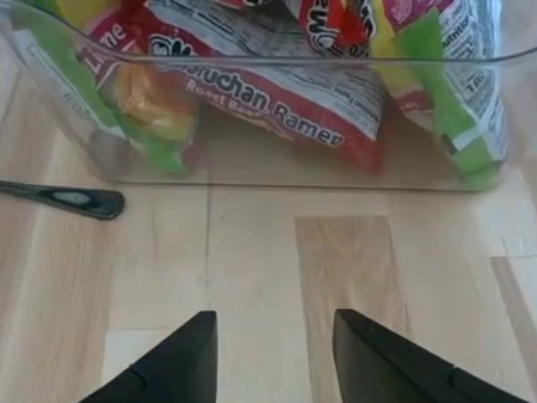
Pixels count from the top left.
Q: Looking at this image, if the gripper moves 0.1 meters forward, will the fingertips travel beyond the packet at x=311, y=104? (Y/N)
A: N
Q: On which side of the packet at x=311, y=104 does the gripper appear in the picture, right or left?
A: left
